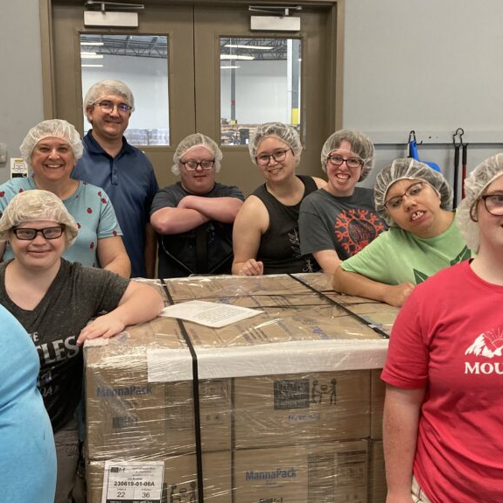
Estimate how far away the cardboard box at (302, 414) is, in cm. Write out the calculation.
Edges: (233, 413), (371, 404)
Actual size ≈ 33.7 cm
Size in pixels = √((371 - 233)² + (413 - 404)²) = 138 px
Focal length ≈ 580 px
Depth = focal length × actual size / size in pixels = 580 × 33.7 / 138 = 141.6 cm
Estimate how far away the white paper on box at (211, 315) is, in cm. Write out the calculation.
Edges: (164, 307), (251, 317)
Actual size ≈ 25.3 cm
Size in pixels = √((251 - 164)² + (317 - 307)²) = 88 px
Depth = focal length × actual size / size in pixels = 580 × 25.3 / 88 = 166.8 cm
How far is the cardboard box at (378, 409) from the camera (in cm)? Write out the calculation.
Edges: (378, 369), (377, 440)
Actual size ≈ 17.6 cm
Size in pixels = √((378 - 377)² + (440 - 369)²) = 71 px
Depth = focal length × actual size / size in pixels = 580 × 17.6 / 71 = 143.8 cm
